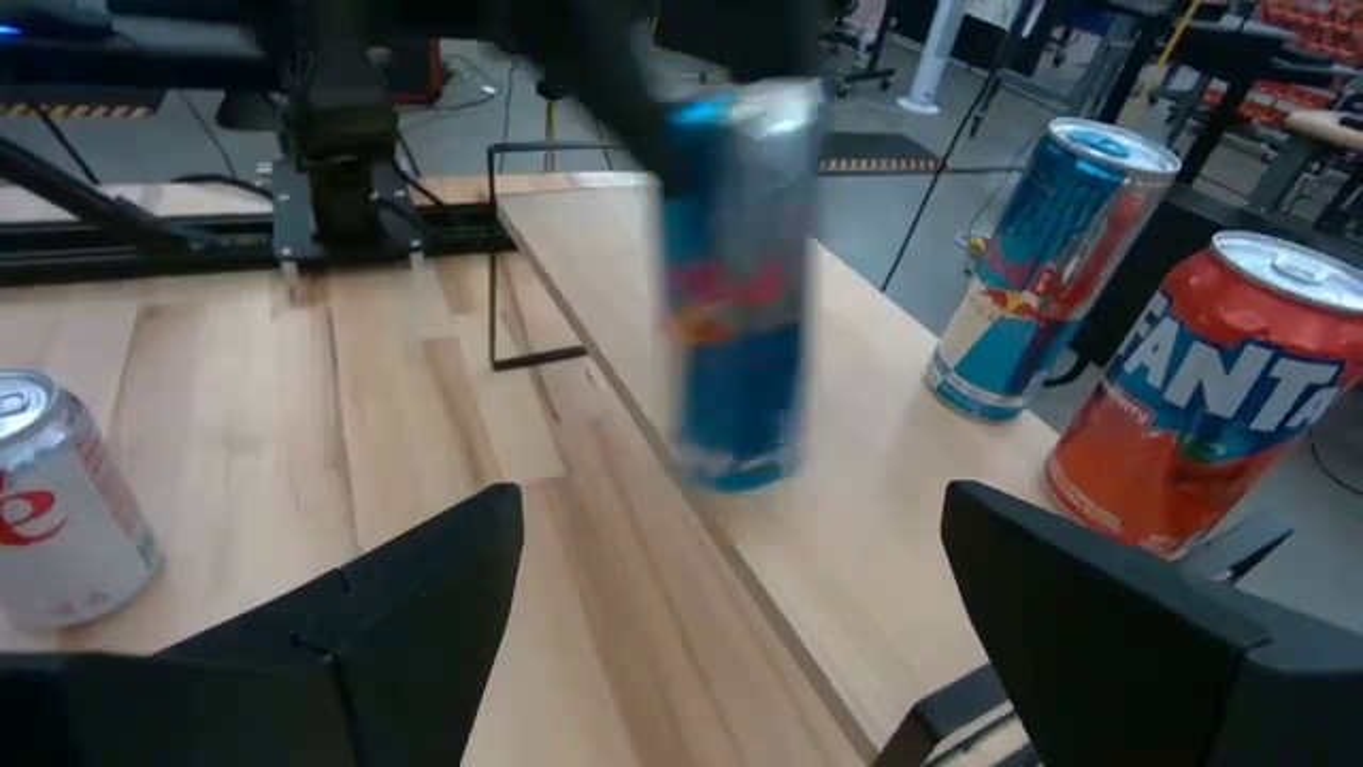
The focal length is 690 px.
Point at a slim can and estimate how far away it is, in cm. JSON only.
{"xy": [1095, 182], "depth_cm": 27.1}
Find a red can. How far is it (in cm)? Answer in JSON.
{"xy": [1238, 361], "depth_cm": 23.2}
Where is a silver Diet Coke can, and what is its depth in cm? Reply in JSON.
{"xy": [77, 546], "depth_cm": 31.9}
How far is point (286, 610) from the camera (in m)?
0.066
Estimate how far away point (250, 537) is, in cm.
40.0
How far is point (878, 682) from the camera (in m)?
0.227
